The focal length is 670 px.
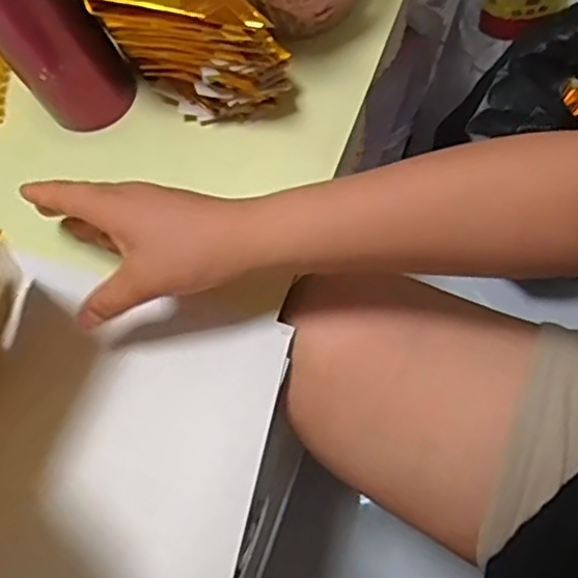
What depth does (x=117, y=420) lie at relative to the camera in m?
0.44

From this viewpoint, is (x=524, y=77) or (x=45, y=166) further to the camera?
(x=524, y=77)

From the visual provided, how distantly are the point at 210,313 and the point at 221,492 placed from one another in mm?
109

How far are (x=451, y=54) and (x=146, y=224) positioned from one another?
31.23 inches

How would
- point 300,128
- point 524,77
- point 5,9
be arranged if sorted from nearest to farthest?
1. point 5,9
2. point 300,128
3. point 524,77

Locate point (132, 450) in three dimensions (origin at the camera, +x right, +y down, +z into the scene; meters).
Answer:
(-0.089, 0.091, 0.433)

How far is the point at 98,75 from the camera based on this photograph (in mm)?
498

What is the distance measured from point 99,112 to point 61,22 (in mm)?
81

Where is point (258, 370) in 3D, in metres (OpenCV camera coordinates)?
(-0.017, 0.049, 0.450)

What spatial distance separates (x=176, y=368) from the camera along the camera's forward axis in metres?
0.45

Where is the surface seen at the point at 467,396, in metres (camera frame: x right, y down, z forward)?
(0.119, 0.069, 0.449)

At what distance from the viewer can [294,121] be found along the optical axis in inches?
20.16

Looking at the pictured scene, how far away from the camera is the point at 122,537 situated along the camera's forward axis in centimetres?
42.6

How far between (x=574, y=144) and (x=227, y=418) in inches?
10.39

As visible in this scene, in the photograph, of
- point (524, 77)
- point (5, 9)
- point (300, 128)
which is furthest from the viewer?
point (524, 77)

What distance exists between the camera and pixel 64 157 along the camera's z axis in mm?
531

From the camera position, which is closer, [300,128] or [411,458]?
[411,458]

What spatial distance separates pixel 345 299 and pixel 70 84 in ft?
0.80

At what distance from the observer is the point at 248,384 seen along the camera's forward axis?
448mm

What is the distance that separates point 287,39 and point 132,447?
31.4 centimetres

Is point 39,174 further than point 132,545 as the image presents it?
Yes

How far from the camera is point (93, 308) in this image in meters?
0.41

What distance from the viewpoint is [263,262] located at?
1.226 ft
